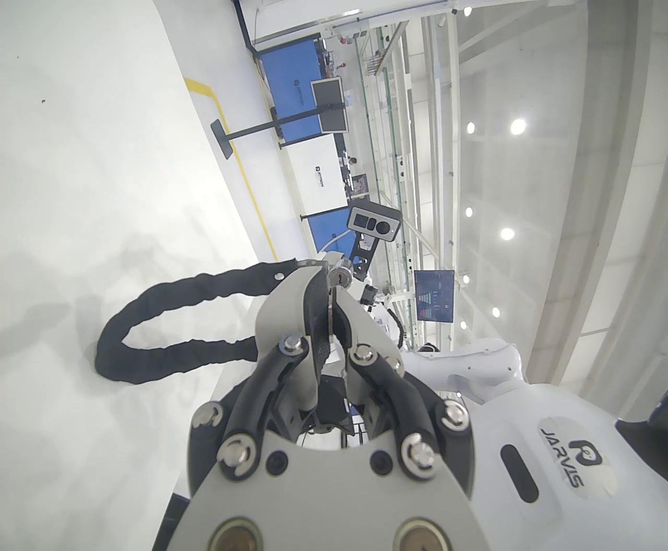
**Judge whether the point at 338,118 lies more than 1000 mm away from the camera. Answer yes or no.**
Yes.

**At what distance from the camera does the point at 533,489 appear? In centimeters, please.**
Around 26.3 cm.

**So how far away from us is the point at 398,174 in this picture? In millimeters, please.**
It's 5210 mm away.

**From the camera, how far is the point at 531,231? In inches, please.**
131.3 in from the camera.

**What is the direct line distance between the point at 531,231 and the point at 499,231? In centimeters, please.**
Roughly 58.0 cm.

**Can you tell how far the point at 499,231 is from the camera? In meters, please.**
Around 3.898 m.

